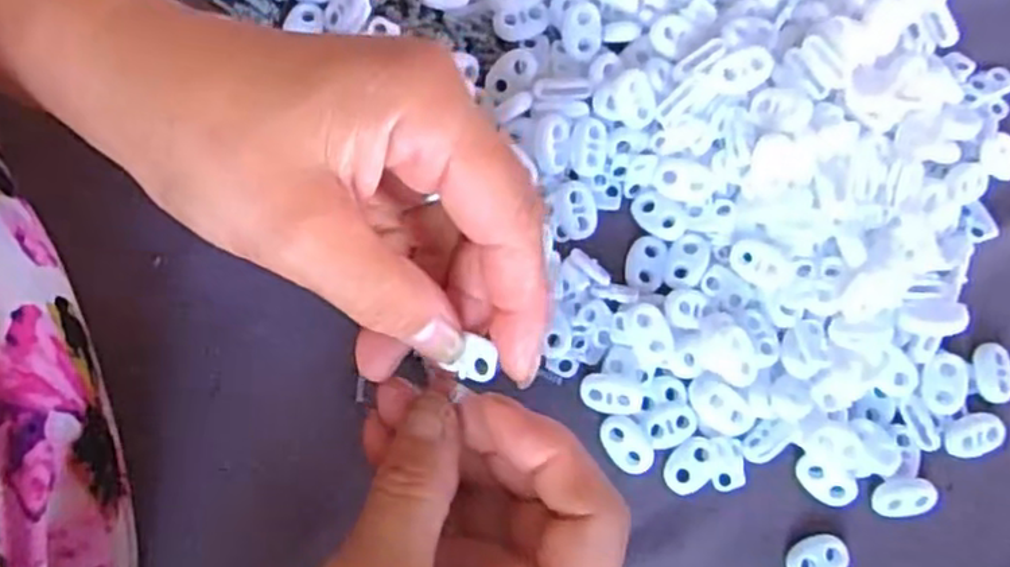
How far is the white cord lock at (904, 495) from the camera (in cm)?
31.5
